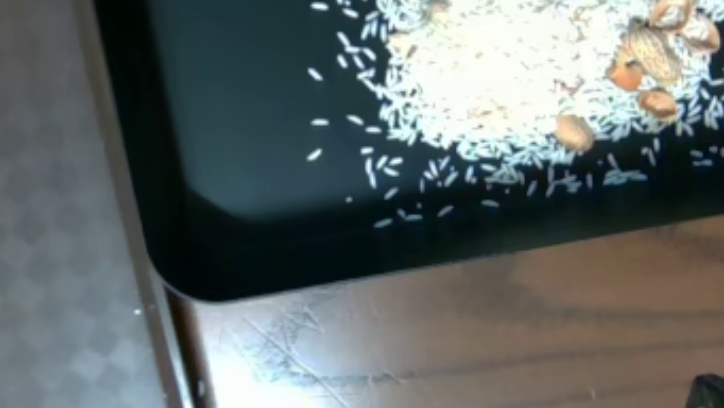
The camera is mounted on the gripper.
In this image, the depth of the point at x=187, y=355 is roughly 29.1 cm.
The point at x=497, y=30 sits 27.1 cm from the camera.
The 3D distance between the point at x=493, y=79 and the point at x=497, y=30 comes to 1.9 cm.
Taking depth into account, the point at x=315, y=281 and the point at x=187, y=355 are 7.5 cm apart.
